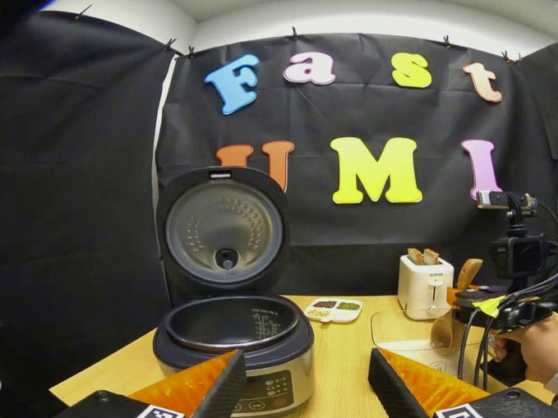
Tell me the distance from the camera to the toaster at (426, 285). Answer: In camera coordinates, the toaster at (426, 285) has a depth of 520 millimeters.
What is the distance between the camera and the spot at (179, 311)? Answer: Relative to the camera, the spot at (179, 311) sits at a depth of 350 millimeters.
Say how far the toaster at (426, 285) is from the spot at (366, 271). Answer: Measured in 3D, the distance from the toaster at (426, 285) to the spot at (366, 271) is 365 millimeters.
Quick one: depth of the spot at (365, 279)? Answer: Seen from the camera, the spot at (365, 279) lies at a depth of 878 millimeters.
Checking: how far is the spot at (497, 89) from the spot at (147, 124)? Answer: distance from the spot at (497, 89) to the spot at (147, 124) is roughly 1555 millimeters
